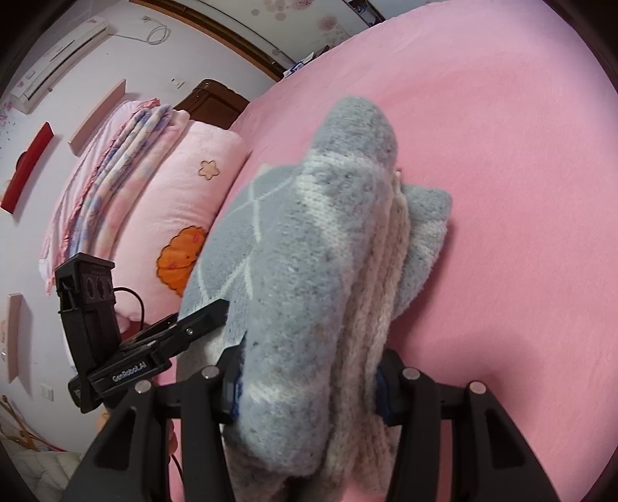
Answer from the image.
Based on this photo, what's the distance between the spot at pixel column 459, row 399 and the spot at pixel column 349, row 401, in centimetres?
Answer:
4.1 cm.
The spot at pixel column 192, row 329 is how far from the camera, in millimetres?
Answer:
143 mm.
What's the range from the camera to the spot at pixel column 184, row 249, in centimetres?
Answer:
52.7 cm.
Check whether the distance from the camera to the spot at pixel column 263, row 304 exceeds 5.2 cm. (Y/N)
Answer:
Y.
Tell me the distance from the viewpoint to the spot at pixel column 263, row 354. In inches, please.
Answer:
2.6 in.
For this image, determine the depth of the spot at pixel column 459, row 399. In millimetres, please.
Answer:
61 mm.
